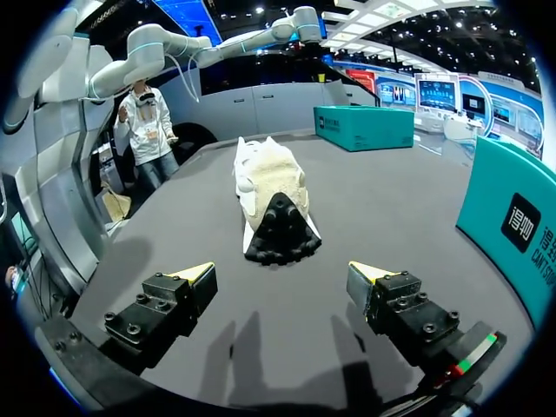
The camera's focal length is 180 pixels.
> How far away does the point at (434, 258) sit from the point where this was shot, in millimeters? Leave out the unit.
156
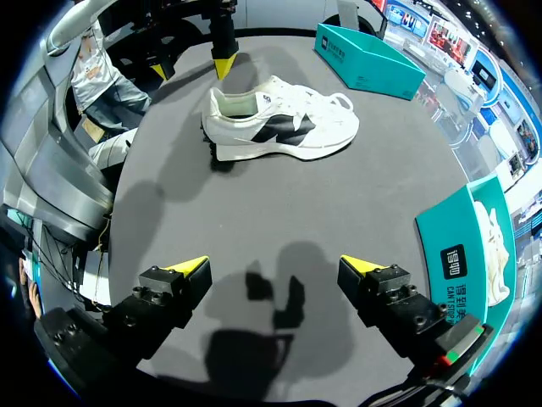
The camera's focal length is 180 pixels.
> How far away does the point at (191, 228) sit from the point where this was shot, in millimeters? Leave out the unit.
261
